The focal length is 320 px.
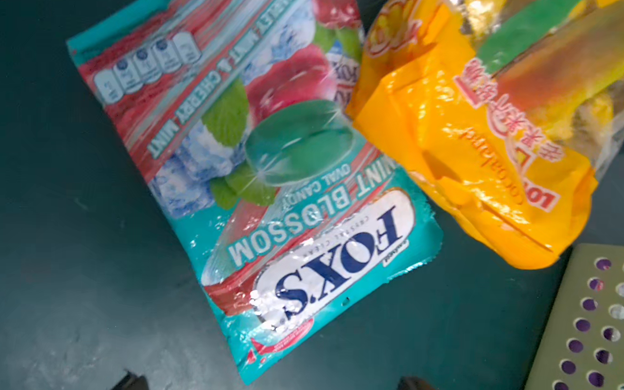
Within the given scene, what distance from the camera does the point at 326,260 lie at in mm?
151

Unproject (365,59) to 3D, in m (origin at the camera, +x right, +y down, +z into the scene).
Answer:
(0.024, -0.059, 0.159)

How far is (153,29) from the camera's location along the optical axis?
11.8cm

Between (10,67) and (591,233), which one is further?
(591,233)

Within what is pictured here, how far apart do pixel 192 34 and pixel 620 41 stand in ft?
0.659

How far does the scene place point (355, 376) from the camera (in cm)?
18.5

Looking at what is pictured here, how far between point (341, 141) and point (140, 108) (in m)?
0.084

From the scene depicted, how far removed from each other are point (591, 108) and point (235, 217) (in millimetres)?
189

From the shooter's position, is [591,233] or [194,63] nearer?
[194,63]

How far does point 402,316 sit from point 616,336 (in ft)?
0.481

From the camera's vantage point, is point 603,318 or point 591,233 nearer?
point 603,318

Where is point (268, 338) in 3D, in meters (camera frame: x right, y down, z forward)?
(-0.021, 0.062, 0.142)

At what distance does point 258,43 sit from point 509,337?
252 millimetres

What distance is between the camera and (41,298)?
11.5 centimetres

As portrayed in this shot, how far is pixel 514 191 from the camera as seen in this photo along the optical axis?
15.9 centimetres

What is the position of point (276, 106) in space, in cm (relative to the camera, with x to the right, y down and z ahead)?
(-1.6, -3.4, 13.3)

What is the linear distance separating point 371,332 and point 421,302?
3.9cm

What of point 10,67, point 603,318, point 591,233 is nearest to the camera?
point 10,67

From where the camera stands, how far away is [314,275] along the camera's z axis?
0.149 meters

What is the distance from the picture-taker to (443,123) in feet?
0.491

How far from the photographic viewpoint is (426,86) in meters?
0.142

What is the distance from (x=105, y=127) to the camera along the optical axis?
0.412ft

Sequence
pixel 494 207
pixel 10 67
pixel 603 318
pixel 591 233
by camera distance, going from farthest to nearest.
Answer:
pixel 591 233 → pixel 603 318 → pixel 494 207 → pixel 10 67
